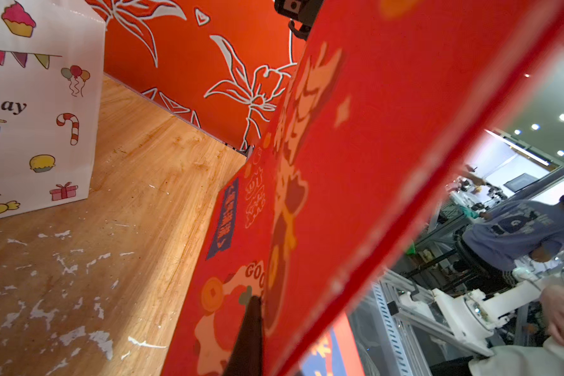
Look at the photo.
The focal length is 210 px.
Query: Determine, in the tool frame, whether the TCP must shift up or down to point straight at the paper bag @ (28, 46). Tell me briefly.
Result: The gripper should go up.
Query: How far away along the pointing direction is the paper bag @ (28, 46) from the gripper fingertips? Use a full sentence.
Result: In the gripper's forward direction, the gap from the tips to the paper bag @ (28, 46) measures 175 millimetres.
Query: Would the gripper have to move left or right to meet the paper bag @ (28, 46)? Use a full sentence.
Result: To center on the paper bag @ (28, 46), the arm must translate left.
